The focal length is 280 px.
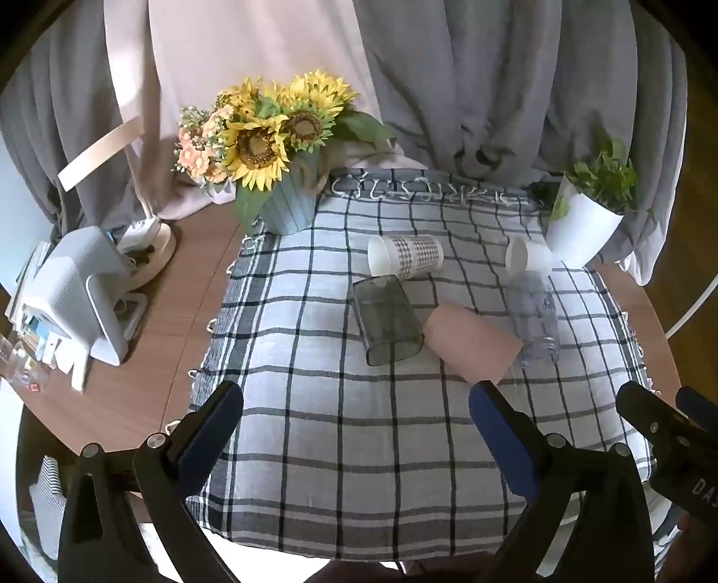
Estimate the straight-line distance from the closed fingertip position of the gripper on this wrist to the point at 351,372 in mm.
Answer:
188

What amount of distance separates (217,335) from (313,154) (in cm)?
28.9

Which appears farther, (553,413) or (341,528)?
(553,413)

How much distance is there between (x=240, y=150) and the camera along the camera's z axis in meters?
0.272

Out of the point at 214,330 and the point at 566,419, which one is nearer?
the point at 566,419

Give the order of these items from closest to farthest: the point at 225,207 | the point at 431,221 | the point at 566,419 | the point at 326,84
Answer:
the point at 566,419
the point at 326,84
the point at 431,221
the point at 225,207

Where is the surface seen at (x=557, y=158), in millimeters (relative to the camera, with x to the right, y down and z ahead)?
(448, -326, 426)

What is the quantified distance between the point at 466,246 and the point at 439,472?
0.354 meters

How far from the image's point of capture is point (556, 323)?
0.277m

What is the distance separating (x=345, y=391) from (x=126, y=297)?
1.446 feet

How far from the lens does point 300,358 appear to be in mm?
325

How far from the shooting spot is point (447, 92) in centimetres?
34.0

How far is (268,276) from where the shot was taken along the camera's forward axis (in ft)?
1.332

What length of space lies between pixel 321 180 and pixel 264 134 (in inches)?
6.44

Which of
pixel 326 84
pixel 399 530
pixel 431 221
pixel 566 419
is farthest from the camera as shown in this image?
pixel 431 221

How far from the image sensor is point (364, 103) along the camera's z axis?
0.394 metres

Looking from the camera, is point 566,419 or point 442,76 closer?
point 566,419

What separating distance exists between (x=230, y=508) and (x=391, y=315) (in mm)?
282

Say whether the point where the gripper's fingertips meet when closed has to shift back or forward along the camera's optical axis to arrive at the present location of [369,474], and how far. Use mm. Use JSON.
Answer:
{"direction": "forward", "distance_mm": 112}

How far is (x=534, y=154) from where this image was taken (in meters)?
0.395

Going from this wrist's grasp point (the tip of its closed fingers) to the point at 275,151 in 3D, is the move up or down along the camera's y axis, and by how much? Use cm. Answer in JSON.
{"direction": "up", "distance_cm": 20.3}

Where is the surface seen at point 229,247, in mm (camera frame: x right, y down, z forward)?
(-230, -103, 460)

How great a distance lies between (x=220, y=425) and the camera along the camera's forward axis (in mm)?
79

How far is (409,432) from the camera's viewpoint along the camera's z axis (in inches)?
10.56

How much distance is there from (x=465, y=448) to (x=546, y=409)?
0.125 metres

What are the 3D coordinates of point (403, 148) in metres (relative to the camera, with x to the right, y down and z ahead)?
(0.103, -0.337, 0.524)

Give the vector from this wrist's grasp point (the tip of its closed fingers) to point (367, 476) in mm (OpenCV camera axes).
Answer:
(12, 141, 110)
